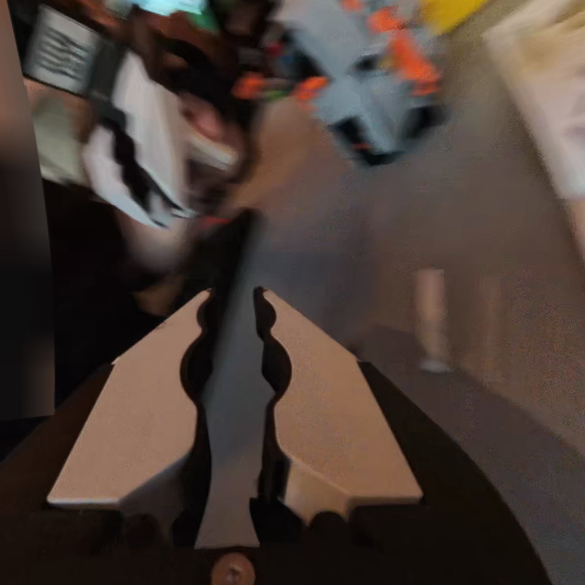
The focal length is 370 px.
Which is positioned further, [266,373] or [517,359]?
[517,359]

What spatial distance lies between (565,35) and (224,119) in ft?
0.587

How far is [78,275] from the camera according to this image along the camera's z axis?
1.140 feet

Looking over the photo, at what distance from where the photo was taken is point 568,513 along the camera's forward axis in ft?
0.374

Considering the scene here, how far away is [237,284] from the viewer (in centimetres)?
33.6

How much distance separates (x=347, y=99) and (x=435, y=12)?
0.452 ft

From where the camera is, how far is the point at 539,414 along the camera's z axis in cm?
13.3

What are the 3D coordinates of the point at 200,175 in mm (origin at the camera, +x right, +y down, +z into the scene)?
(-61, -72, 231)

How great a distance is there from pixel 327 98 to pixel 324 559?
0.252m

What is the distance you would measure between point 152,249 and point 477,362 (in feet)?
0.987

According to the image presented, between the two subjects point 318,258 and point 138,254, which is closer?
point 318,258

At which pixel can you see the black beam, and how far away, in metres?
(236, 263), 0.344 metres

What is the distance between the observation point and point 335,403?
0.083 m

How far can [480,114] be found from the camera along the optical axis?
9.61 inches

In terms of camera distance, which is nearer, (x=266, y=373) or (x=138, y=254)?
(x=266, y=373)

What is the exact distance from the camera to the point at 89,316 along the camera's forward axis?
1.097 feet

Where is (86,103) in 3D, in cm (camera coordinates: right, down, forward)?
(-13.3, -11.8, 22.5)

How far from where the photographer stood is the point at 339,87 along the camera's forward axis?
0.237m
